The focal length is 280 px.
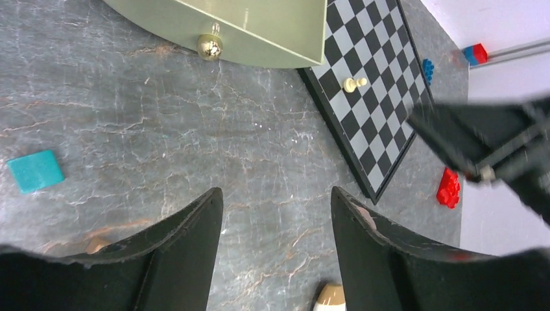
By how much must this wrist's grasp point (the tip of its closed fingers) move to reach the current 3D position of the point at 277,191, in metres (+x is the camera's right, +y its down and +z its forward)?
(-0.001, 0.026, 0.211)

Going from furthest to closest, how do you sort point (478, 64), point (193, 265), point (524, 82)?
point (478, 64), point (524, 82), point (193, 265)

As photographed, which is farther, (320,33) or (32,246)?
(320,33)

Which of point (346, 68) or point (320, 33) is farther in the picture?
point (346, 68)

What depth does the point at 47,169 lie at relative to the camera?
198mm

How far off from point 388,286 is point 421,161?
24.37 inches

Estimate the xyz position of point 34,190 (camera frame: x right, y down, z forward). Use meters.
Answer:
(-0.171, 0.024, 0.194)

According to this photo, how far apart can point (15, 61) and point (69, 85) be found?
3.4 centimetres

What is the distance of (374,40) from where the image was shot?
472 millimetres

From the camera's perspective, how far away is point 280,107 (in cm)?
36.7

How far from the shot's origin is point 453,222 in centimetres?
73.4

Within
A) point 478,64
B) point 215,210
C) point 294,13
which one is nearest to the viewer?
point 215,210

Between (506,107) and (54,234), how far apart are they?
377 mm

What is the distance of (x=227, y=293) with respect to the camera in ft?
1.026

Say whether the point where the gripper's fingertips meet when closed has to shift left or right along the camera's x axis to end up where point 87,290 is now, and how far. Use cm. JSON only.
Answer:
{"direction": "left", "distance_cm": 3.1}

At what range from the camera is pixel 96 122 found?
23.8 centimetres

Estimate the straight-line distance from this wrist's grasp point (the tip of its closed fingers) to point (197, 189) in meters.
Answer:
0.168

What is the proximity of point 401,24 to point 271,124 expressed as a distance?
1.204 ft

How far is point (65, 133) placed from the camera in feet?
0.738

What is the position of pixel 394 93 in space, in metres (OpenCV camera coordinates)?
(0.208, -0.114, 0.507)

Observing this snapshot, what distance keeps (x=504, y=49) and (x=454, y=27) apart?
190 mm

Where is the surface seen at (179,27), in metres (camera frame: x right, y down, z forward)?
(-0.083, -0.107, 0.232)

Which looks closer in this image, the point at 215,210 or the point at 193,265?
the point at 193,265

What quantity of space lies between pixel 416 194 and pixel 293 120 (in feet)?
1.229

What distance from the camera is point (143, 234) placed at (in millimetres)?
85

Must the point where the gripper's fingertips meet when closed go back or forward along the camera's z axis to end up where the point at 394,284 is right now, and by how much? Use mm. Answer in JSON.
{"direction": "back", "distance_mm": 83}

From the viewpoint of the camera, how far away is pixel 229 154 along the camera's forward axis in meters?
0.319
